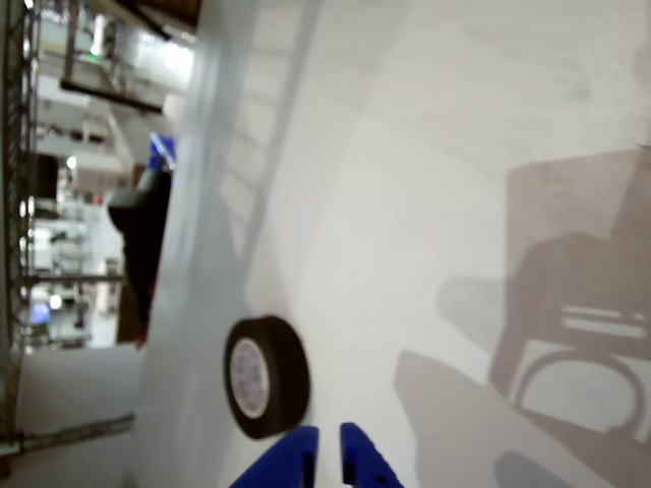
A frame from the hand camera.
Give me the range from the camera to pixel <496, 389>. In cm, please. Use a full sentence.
Pixel <496, 389> has a depth from the camera of 11.2cm.
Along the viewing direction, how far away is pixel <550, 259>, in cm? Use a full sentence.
The z-distance from the camera to pixel <550, 259> is 9.6cm.
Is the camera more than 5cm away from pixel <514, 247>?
yes
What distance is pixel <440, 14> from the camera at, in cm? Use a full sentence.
In this image, the depth of pixel <440, 14> is roughly 12.1cm.
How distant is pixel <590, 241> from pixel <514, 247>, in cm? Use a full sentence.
Pixel <514, 247> and pixel <590, 241> are 2.3cm apart.
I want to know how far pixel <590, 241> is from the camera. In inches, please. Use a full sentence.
Pixel <590, 241> has a depth from the camera of 3.5in.
